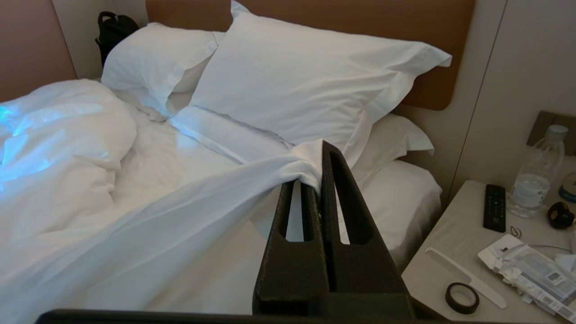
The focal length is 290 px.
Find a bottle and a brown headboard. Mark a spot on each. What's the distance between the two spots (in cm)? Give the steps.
Bottle: at (542, 162), depth ≈ 69.0 cm
Brown headboard: at (430, 21), depth ≈ 74.0 cm
Difference across the image ≈ 43.7 cm
Depth difference = 74.0 - 69.0 = 5.0 cm
Straight-line distance = √(difference across the image² + depth difference²) = √(43.7² + 5.0²) = 44.0 cm
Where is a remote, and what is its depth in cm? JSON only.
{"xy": [495, 200], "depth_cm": 78.2}
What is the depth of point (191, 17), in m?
1.320
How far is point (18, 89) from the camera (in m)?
1.694
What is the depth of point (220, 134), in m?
0.968
